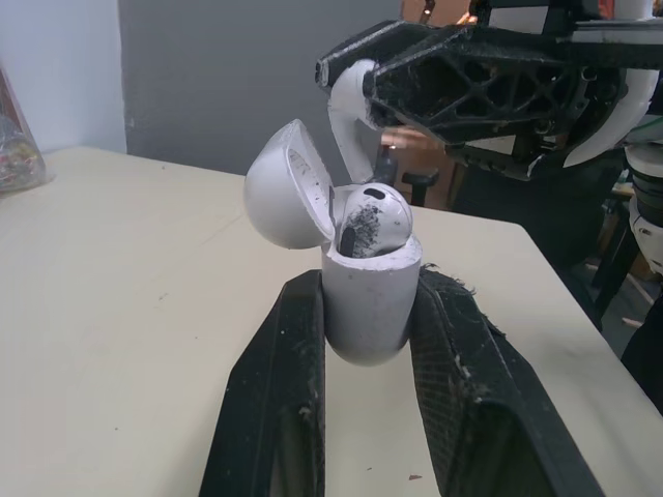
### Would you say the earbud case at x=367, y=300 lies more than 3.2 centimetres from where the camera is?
yes

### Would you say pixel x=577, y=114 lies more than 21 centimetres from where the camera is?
no

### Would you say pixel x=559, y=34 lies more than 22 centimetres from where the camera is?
no

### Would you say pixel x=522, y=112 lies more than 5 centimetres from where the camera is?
yes

